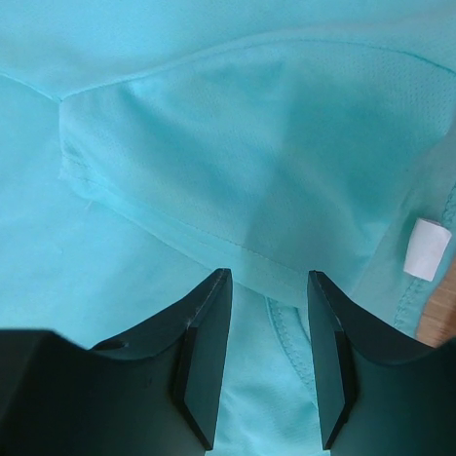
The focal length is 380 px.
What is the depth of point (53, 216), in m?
0.21
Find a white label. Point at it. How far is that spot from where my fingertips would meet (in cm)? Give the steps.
Where the fingertips would meet: at (267, 279), depth ~ 14.9 cm
White label: at (424, 247), depth ~ 16.1 cm
Ahead = object depth - fingertip depth = 16.1 - 14.9 = 1.2 cm
Right of the fingertips ~ 6.6 cm
Down from the fingertips ~ -1.2 cm
Total distance = sqrt(ahead**2 + right**2 + down**2) = sqrt(1.2**2 + 6.6**2 + (-1.2)**2) = 6.8 cm
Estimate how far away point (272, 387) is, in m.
0.19
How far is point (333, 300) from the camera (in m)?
0.11
